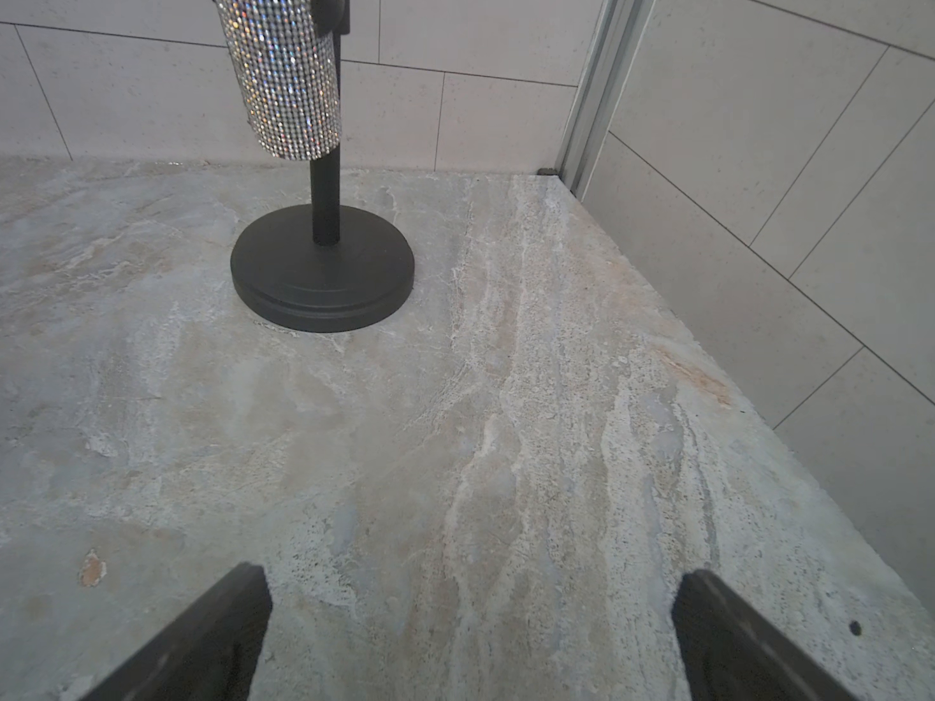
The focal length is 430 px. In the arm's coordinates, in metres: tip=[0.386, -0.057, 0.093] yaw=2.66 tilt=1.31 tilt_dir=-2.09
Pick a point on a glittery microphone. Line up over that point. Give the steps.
Glittery microphone: at (280, 48)
Going straight down, the gripper lands at: (441, 682)
Error right in the picture ≈ -0.086 m
Error up in the picture ≈ 0.159 m
Picture right, in the arm's axes = (cos(yaw), sin(yaw)) = (cos(2.66), sin(2.66)) = (-0.886, 0.463)
Picture up, in the arm's axes = (-sin(yaw), cos(yaw)) = (-0.463, -0.886)
Move = error right × picture right + error up × picture up = -0.086 × (-0.886, 0.463) + 0.159 × (-0.463, -0.886) = (0.003, -0.181) m
Target = tip + move = (0.386, -0.057) + (0.003, -0.181) = (0.389, -0.238) m
Distance to move = √(0.003² + (-0.181)²) = 0.181 m
Lined up already (within 0.02 m)? 0.181 ≥ 0.02, so no
